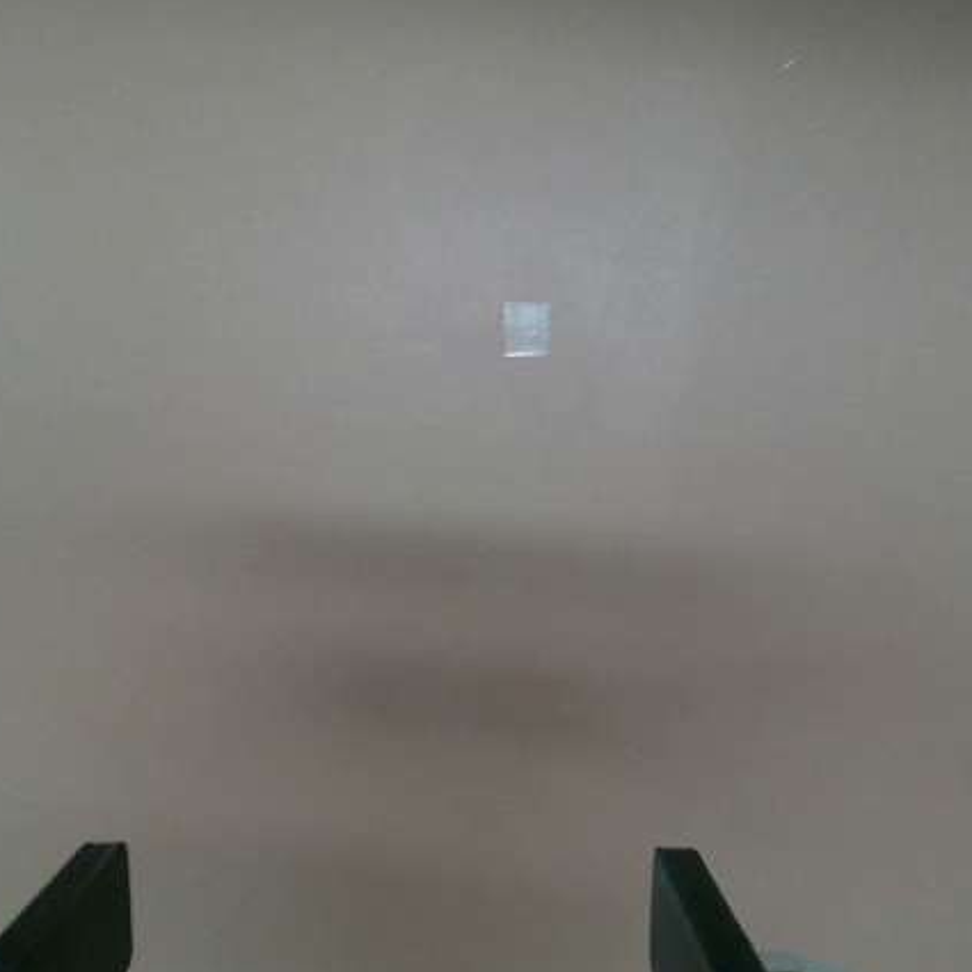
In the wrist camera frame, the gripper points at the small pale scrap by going up.
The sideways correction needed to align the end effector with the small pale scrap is 5.2cm right.
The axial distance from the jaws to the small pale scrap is 34.5cm.
